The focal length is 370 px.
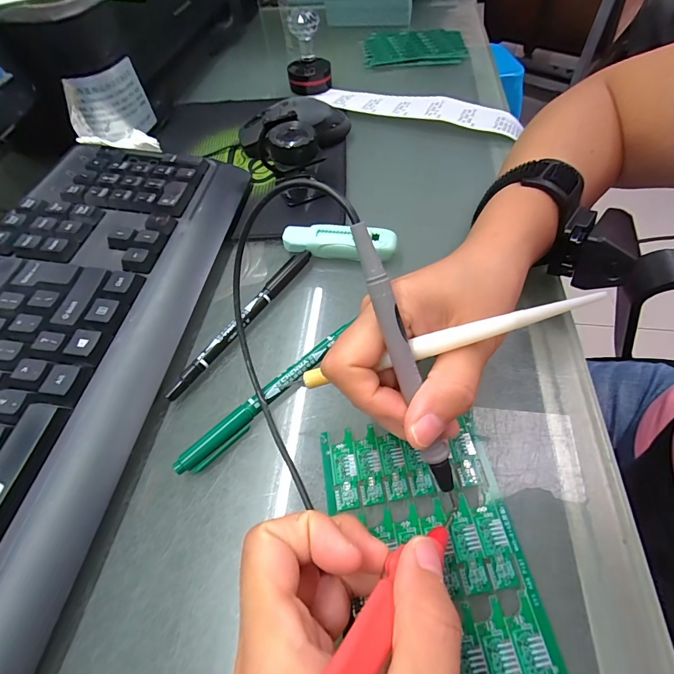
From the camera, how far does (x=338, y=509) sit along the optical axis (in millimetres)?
187

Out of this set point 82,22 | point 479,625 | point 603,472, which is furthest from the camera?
point 82,22

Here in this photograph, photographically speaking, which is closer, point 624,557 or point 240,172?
point 624,557

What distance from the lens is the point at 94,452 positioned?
0.20m

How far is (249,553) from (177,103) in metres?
0.51

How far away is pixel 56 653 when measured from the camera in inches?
6.56

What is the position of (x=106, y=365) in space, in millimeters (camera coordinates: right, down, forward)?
(-136, 17, 224)

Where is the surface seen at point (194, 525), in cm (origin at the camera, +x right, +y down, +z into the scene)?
(-7.2, 9.6, 19.1)

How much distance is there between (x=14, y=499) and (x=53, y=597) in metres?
0.05

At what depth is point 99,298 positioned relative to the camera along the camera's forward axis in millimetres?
241

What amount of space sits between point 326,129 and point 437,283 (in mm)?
279

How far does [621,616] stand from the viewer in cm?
16.0

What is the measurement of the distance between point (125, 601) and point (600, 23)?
88.82 inches

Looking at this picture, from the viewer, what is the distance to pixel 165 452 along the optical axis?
21.4cm

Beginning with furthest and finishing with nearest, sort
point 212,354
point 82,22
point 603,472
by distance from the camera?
point 82,22
point 212,354
point 603,472

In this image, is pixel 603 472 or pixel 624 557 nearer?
pixel 624 557

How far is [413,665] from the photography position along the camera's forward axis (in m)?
0.10

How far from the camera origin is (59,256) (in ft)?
0.86

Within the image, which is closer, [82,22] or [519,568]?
[519,568]

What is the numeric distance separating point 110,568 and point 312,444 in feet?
0.37

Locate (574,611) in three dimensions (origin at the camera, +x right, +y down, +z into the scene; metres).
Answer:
(0.105, 0.121, 0.159)

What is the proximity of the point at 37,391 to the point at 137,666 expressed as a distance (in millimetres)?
142

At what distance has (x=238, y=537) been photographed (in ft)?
0.61
